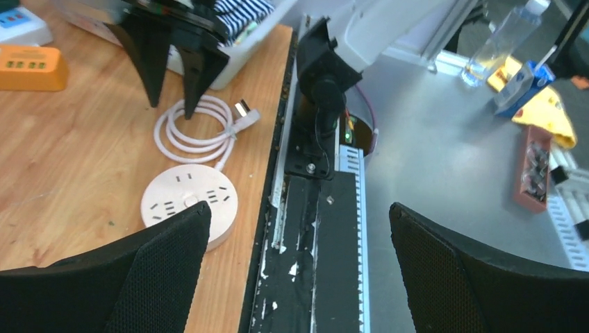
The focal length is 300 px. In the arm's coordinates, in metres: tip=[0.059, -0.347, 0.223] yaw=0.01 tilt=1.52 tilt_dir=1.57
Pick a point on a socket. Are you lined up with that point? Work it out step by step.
Socket: pixel (189, 184)
Where the gripper would land if it went straight down: (252, 303)
Offset right in the image ≈ -0.088 m
Offset up in the image ≈ 0.112 m
Image right, in the arm's axes = (cos(yaw), sin(yaw)) = (cos(0.01), sin(0.01)) = (1.000, 0.010)
Image up, in the arm's axes = (-sin(yaw), cos(yaw)) = (-0.010, 1.000)
Move = offset right × image right + offset up × image up = -0.088 × (1.000, 0.010) + 0.112 × (-0.010, 1.000) = (-0.089, 0.111) m
New position = tip + move = (0.059, -0.347) + (-0.089, 0.111) = (-0.030, -0.236) m
Length of the move = √((-0.089)² + 0.111²) = 0.142 m
Lined up (within 0.02 m)? 0.142 ≥ 0.02, so no
